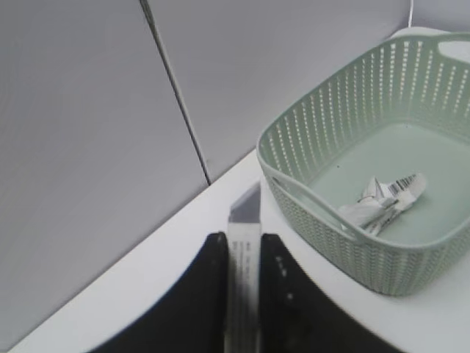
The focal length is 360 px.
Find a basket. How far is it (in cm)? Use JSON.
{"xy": [389, 118], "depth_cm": 37.6}
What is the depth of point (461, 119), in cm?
33.6
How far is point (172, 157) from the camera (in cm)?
33.3
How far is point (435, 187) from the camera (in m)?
0.317
